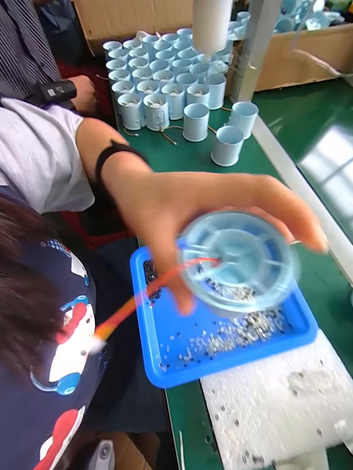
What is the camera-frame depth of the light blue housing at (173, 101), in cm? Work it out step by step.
Edges: (169, 83), (179, 119)
Physical size across the view: about 8.9 cm
Size in pixels = sqrt((179 - 169)^2 + (119 - 83)^2) = 37 px
Focal length: about 180 px
Distance = focal length * physical size / size in pixels = 180 * 8.9 / 37 = 43.3 cm
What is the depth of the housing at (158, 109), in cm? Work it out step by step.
Edges: (154, 93), (158, 131)
Physical size across the view: about 8.9 cm
Size in pixels = sqrt((158 - 154)^2 + (131 - 93)^2) = 38 px
Distance = focal length * physical size / size in pixels = 180 * 8.9 / 38 = 42.2 cm
